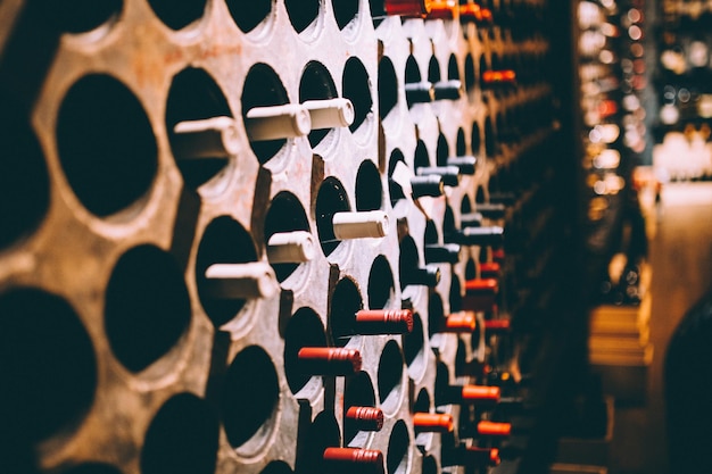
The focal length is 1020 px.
Next: overall length of the circular rack hole at <106, 144>.
98 millimeters.
How far is the red foil capsule at <329, 360> from me, looking through this camera?
905 millimeters.
Report the depth value at the circular rack hole at <106, 144>.
726 millimeters.
